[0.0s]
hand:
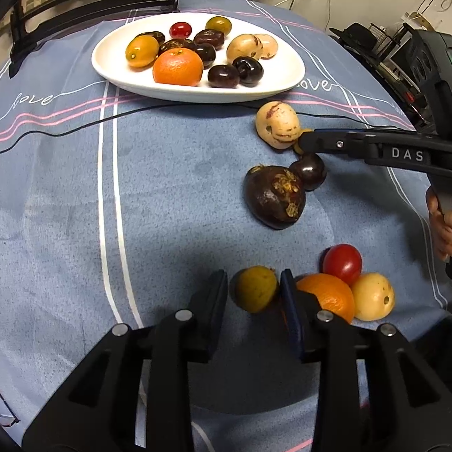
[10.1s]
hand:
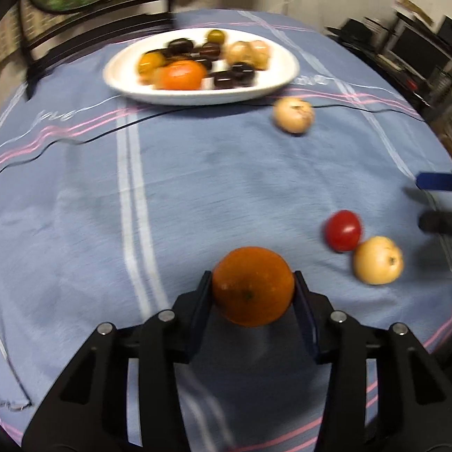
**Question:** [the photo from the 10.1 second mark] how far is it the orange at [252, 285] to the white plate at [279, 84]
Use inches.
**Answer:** 7.9 inches

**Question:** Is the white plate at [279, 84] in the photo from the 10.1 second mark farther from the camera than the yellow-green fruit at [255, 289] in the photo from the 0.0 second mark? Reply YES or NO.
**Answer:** YES

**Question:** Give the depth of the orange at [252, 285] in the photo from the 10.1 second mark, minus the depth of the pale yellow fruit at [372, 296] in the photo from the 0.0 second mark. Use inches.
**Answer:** -0.9 inches

